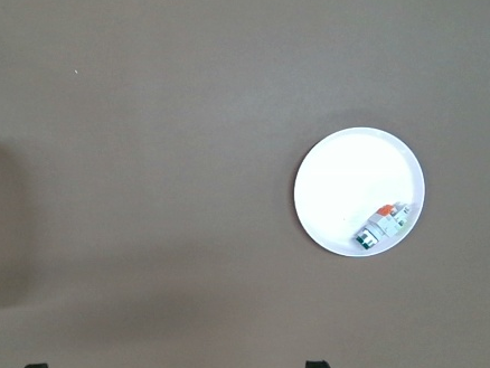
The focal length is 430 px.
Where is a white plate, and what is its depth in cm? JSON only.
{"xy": [361, 169], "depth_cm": 62.5}
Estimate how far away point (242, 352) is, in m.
0.66
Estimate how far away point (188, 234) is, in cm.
64.7
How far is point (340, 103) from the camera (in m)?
0.62
